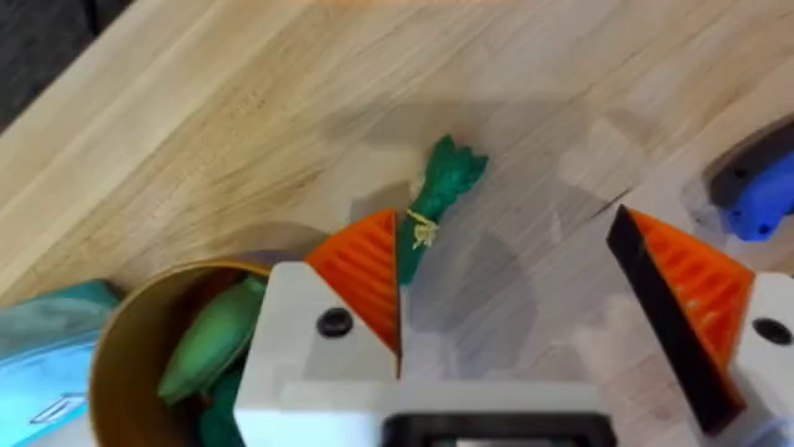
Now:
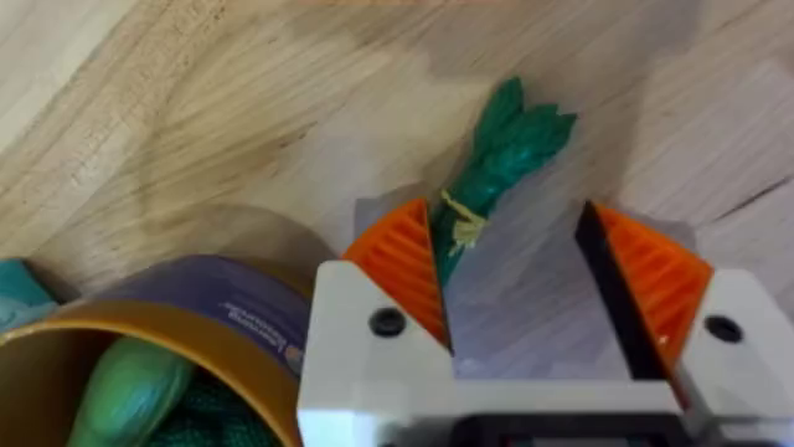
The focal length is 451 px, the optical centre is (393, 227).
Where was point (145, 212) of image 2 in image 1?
[200, 238]
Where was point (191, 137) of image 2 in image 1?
[237, 183]
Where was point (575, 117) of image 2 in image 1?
[487, 157]
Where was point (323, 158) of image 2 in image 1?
[327, 193]
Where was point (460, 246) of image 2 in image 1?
[421, 242]
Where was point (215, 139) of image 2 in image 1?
[254, 184]
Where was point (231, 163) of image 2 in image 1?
[264, 199]
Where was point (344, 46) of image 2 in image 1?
[341, 121]
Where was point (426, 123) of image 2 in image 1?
[395, 167]
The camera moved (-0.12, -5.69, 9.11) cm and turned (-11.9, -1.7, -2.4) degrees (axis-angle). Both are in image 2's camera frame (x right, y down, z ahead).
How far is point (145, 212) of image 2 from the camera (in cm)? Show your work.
Match in image 1: (200, 238)
Lens distortion: small
With the camera's turn undone = (200, 238) rotated by (11.9, 1.7, 2.4) degrees = (214, 136)
Parallax in y = 136 - 212 = -76 px
Pixels from centre = 136 - 227 = -91 px
Depth = (focal length × move down - pixels from centre × move ahead) / parallax = (451 × (-5.69) - (-91) × 9.11) / (-76) = (-2566.19 - (-829.01)) / (-76) = -1737.18 / (-76) = 22.9 cm
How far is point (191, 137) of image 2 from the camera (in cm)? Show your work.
Match in image 1: (237, 183)
Lens distortion: small
With the camera's turn undone = (237, 183) rotated by (11.9, 1.7, 2.4) degrees = (249, 79)
Parallax in x = 249 - 191 = 58 px
Pixels from centre = 249 - 393 = -144 px
Depth = (focal length × move right - pixels from centre × move ahead) / parallax = (451 × (-0.12) - (-144) × 9.11) / 58 = (-54.12 - (-1311.84)) / 58 = 1257.72 / 58 = 21.7 cm
